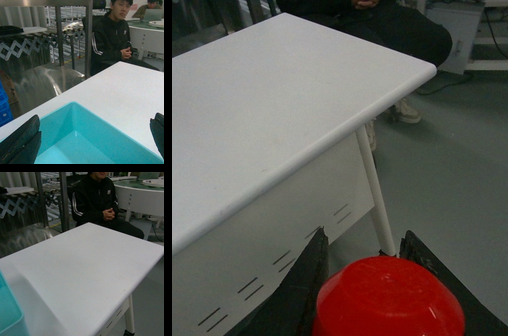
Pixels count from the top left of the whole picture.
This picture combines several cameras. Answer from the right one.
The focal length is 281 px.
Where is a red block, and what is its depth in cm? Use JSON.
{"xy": [387, 298], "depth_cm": 6.1}
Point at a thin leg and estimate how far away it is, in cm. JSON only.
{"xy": [375, 196], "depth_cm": 81.5}
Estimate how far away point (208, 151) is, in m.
0.416
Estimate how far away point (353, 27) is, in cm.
115.1
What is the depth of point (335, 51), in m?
0.580
